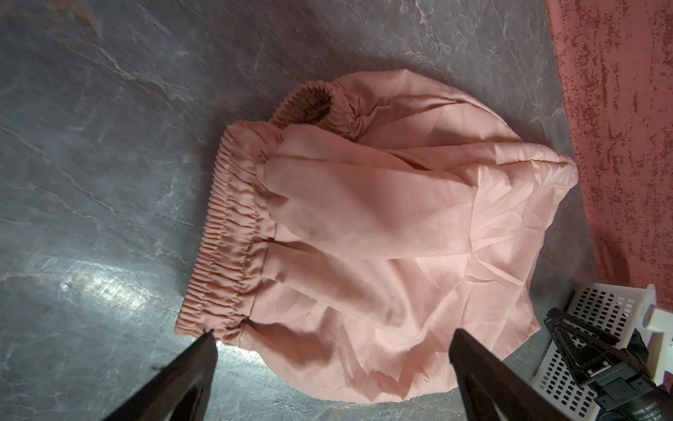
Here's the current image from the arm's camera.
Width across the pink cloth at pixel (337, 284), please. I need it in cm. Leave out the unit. 26.0
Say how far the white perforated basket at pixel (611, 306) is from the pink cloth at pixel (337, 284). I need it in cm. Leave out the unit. 71.4
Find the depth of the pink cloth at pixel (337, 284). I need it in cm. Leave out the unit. 15.5
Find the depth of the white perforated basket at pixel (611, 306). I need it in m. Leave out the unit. 0.512
